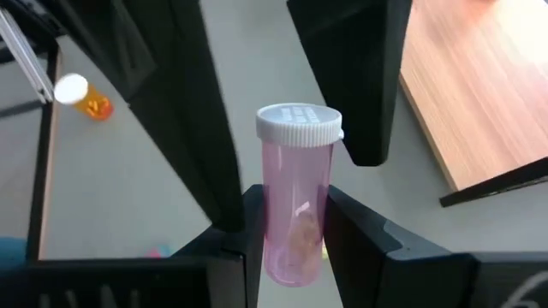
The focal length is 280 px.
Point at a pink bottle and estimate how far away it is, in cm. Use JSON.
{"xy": [295, 172], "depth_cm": 8.4}
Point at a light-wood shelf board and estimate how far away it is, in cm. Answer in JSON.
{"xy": [479, 85], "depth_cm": 31.9}
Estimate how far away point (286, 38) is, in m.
0.435
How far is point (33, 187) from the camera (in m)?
0.412
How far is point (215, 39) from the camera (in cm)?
45.5
